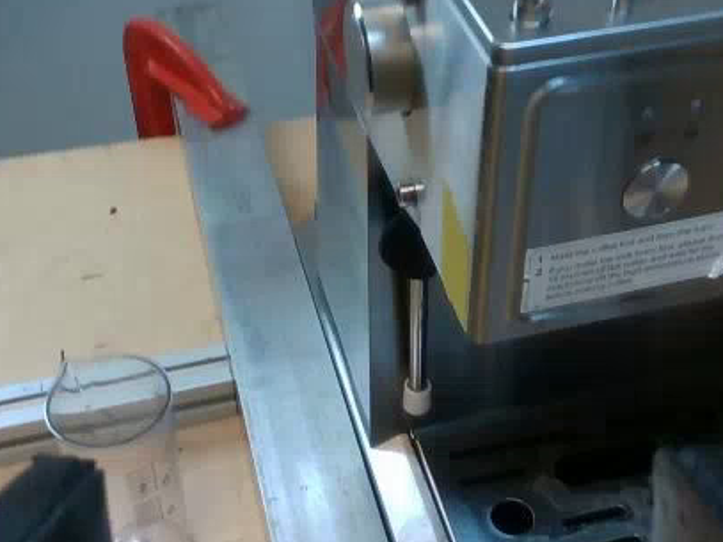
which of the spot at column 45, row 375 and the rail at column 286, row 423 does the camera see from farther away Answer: spot at column 45, row 375
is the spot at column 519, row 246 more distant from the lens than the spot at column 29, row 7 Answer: no
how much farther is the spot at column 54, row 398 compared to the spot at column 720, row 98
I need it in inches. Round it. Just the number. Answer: 7
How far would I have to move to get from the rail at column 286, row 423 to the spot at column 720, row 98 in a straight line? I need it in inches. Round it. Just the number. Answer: 12
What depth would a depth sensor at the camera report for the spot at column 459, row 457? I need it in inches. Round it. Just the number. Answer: 20
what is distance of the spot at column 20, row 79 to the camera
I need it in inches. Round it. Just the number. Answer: 37
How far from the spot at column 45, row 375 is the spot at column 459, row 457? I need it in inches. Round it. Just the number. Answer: 10
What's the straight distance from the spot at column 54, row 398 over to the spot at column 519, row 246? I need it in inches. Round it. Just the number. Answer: 10
